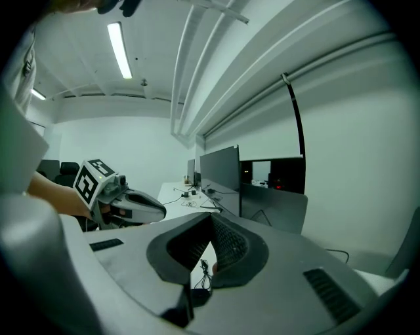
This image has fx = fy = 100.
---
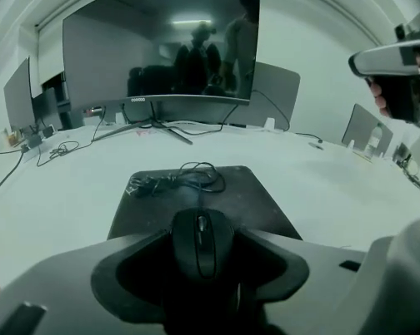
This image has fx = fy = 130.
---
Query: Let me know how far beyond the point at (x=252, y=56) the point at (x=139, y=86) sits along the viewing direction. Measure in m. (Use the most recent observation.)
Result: About 0.038 m
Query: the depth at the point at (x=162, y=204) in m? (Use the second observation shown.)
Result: About 0.150 m
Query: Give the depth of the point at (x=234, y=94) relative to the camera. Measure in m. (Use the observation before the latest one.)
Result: About 0.828 m
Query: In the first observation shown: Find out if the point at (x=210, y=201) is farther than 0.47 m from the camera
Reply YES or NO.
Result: YES
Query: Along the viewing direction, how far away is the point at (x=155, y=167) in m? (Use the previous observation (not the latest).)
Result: About 2.631 m
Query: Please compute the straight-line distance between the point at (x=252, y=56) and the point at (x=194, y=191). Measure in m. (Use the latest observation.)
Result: About 0.347 m
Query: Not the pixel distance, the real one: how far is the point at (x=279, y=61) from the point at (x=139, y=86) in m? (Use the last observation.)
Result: About 0.761 m
